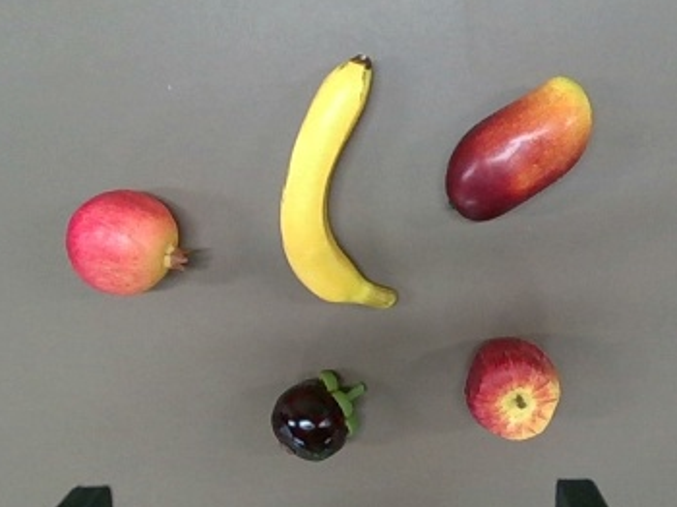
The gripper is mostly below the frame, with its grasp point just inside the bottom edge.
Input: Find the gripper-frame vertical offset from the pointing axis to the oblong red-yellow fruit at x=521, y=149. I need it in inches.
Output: 3.0 inches up.
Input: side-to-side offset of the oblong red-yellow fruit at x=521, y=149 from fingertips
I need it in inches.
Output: 3.9 inches right.
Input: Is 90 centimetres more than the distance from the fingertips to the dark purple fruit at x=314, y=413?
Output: Yes.
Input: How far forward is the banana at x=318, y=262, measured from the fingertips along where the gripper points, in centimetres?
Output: 38.9 centimetres.
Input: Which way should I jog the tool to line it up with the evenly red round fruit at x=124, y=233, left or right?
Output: Left.
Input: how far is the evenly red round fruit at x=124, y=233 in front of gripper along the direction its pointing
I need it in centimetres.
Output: 36.2 centimetres.
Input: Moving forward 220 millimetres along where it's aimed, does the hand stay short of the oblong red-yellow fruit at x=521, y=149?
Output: Yes.
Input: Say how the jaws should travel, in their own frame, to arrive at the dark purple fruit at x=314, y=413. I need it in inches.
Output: 1.8 inches left, 4.7 inches down, 15.2 inches forward.
